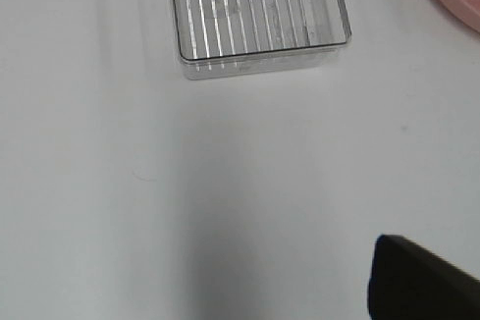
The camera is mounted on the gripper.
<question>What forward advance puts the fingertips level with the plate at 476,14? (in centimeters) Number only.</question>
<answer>30.3</answer>
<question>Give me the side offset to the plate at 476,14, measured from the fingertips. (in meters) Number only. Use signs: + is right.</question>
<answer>0.246</answer>
